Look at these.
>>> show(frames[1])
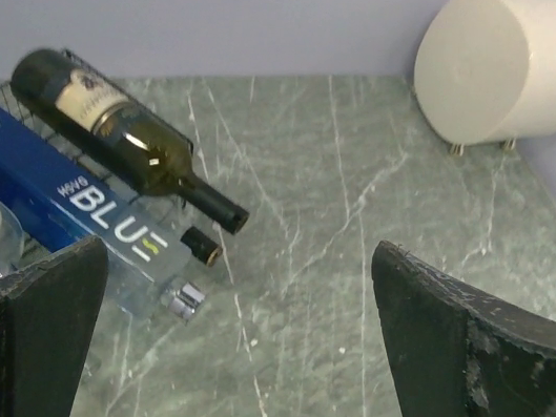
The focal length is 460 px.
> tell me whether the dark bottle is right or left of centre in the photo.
Left.
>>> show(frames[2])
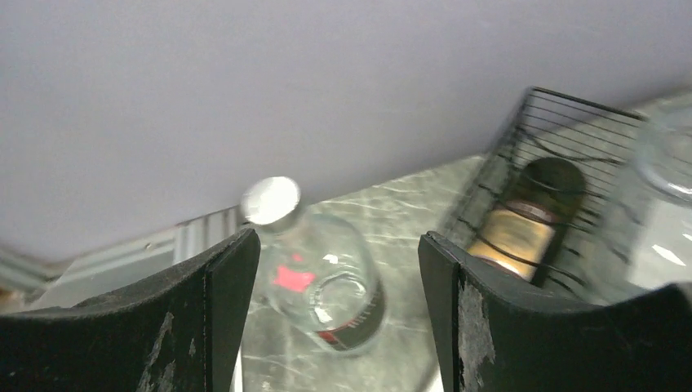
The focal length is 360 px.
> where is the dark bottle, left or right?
Right.
